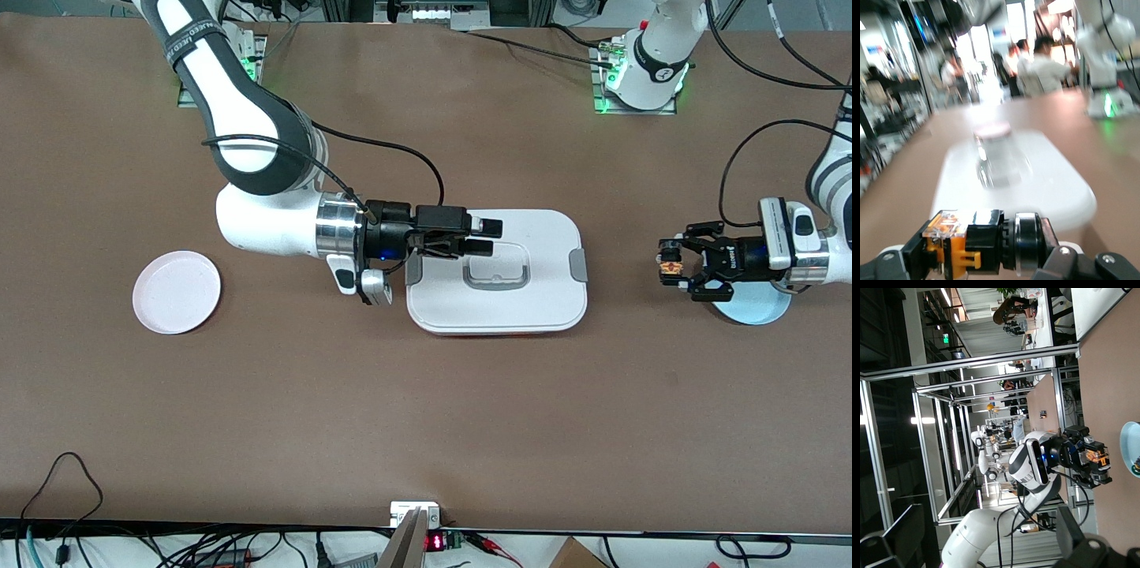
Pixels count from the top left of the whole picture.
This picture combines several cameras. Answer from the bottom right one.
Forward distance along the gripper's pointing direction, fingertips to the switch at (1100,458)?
31.4 cm
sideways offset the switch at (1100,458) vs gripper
right by 21.4 cm
